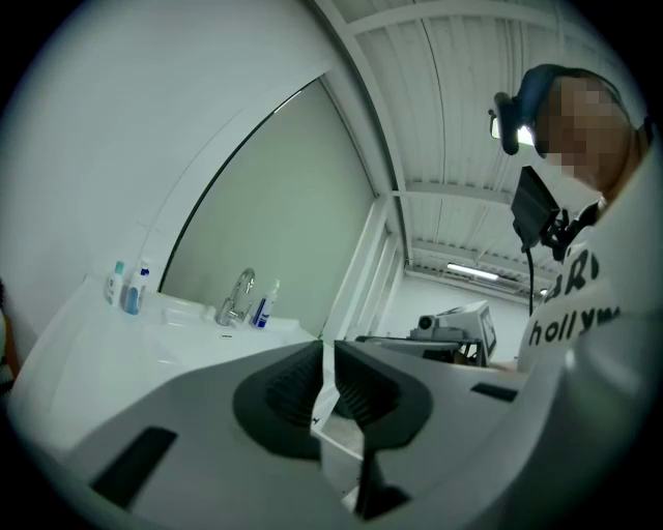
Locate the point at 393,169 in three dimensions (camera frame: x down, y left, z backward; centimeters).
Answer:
(-128.3, -84.3, -178.8)

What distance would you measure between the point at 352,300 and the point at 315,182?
1.219 m

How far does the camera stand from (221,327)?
50.4cm

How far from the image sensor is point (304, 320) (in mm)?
1349

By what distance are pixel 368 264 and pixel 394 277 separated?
1684 millimetres

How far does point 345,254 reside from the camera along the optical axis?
1660mm

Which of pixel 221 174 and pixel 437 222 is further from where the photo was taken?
pixel 437 222

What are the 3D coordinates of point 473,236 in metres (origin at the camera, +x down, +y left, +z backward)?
(-0.519, -2.546, -2.146)

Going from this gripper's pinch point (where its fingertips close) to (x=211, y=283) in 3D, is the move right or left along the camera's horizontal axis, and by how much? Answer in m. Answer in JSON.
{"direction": "left", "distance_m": 0.592}

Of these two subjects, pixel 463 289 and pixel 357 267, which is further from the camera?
pixel 463 289

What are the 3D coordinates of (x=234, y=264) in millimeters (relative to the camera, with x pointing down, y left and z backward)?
(-7, 499, -749)

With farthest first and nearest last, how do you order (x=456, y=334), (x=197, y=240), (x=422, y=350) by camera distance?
1. (x=197, y=240)
2. (x=456, y=334)
3. (x=422, y=350)

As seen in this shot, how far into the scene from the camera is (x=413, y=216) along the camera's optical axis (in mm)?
2476

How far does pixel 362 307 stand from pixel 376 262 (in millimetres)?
798

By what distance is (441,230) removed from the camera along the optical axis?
8.012 ft

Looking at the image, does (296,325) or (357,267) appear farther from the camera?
(357,267)

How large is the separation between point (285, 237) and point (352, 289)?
3.291ft

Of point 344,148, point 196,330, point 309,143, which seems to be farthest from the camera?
point 344,148

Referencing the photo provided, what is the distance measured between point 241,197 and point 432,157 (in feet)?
6.495

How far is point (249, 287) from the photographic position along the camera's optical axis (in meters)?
0.467

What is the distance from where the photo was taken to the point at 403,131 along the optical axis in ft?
4.111

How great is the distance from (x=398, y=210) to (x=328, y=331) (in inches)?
83.07

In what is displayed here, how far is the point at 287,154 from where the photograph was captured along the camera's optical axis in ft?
2.685

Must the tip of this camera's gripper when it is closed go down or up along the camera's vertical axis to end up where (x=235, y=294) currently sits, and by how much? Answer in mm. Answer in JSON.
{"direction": "down", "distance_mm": 57}

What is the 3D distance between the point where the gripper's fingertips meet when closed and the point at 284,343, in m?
0.694

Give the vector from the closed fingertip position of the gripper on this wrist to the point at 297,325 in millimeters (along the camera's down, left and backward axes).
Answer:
(332, 211, -848)

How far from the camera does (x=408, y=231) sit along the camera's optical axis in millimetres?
2636
